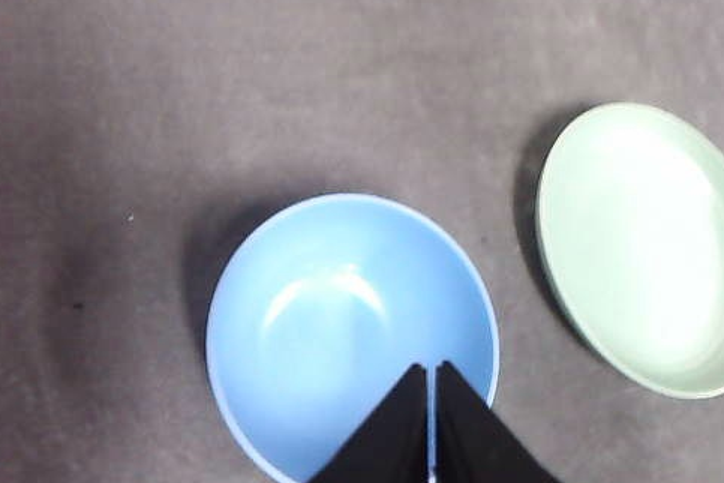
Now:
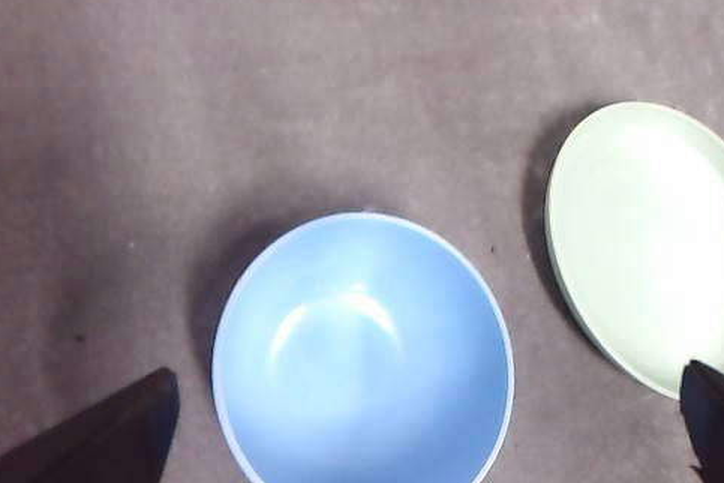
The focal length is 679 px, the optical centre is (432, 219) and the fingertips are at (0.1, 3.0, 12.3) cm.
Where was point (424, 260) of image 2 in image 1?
[417, 243]
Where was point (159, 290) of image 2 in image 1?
[157, 263]
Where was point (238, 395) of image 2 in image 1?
[230, 363]
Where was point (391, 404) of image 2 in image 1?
[379, 382]
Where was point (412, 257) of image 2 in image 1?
[405, 240]
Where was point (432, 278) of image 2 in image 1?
[423, 261]
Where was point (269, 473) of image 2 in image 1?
[258, 440]
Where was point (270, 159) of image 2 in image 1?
[269, 142]
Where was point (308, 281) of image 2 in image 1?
[302, 258]
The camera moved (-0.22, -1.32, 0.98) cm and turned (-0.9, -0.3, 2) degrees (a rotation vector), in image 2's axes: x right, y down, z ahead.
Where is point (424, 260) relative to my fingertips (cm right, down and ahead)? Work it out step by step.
Same point in image 1: (417, 243)
Lens distortion: small
With the camera's turn undone = (417, 243) rotated by (0.9, 0.3, -2) degrees = (421, 233)
Parallax in y = 233 - 260 = -27 px
Pixels from centre = 233 - 219 = 14 px
Depth = (focal length * move down - pixels from centre * move ahead) / parallax = (679 * (-1.32) - 14 * 0.98) / (-27) = (-896.28 - 13.72) / (-27) = -910 / (-27) = 33.7 cm
Right of the camera = (x - centre x) * depth / focal length = (424 - 432) * 33.7 / 679 = -0.4 cm
Down from the camera = (y - centre y) * depth / focal length = (260 - 219) * 33.7 / 679 = 2.0 cm
Offset = (right, down, depth) - fingertips = (-0.4, 2.0, 33.7) - (0.1, 3.0, 12.3) = (-0.5, -1.0, 21.4) cm
Is that point where the fingertips would close? no
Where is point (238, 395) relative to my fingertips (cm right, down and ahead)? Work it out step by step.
Same point in image 1: (230, 363)
Lens distortion: small
With the camera's turn undone = (230, 363) rotated by (0.9, 0.3, -2) degrees = (239, 359)
Parallax in y = 359 - 395 = -36 px
Pixels from centre = 359 - 219 = 140 px
Depth = (focal length * move down - pixels from centre * move ahead) / parallax = (679 * (-1.32) - 140 * 0.98) / (-36) = (-896.28 - 137.2) / (-36) = -1033.48 / (-36) = 28.7 cm
Right of the camera = (x - centre x) * depth / focal length = (238 - 432) * 28.7 / 679 = -8.2 cm
Down from the camera = (y - centre y) * depth / focal length = (395 - 219) * 28.7 / 679 = 7.4 cm
Offset = (right, down, depth) - fingertips = (-8.2, 7.4, 28.7) - (0.1, 3.0, 12.3) = (-8.3, 4.4, 16.4) cm
Is that point where the fingertips would close? no
